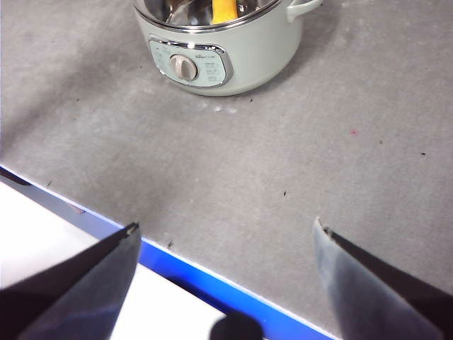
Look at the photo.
tool-frame planar end effector move to the pot seen at (248, 63) - right 0.022 meters and up 0.049 meters
the pot seen at (248, 63) offset from the fingertips along pointing direction - 0.334 meters
